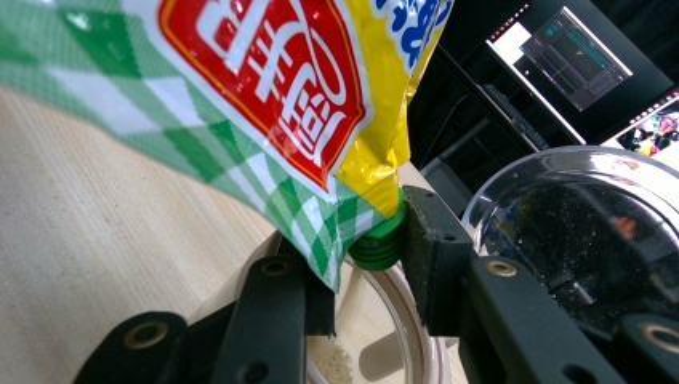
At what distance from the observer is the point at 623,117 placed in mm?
1468

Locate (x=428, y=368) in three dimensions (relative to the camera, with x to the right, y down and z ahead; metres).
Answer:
(0.026, 0.052, 0.101)

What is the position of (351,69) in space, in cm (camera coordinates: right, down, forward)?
(0.2, -2.3, 6.5)

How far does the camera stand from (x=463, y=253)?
7.6 centimetres

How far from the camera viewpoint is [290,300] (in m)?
0.062

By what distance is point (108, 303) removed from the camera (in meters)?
0.152

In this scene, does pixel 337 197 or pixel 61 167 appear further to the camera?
pixel 61 167

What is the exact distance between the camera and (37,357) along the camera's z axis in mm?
126

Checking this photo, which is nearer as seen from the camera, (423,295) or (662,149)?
(423,295)

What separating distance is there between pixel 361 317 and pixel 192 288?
122mm

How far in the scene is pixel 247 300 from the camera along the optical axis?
0.062m

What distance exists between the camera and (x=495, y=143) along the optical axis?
1706 millimetres

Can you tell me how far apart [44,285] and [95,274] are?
0.018 meters

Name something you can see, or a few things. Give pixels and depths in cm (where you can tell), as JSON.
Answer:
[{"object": "clear glass dish", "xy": [578, 232]}, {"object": "green cap", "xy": [377, 240], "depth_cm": 9.1}, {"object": "white-rimmed container", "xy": [417, 354], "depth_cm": 11.0}]

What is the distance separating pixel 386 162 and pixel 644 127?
6.163 ft

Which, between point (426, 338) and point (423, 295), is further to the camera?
point (426, 338)

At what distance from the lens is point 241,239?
0.734 ft
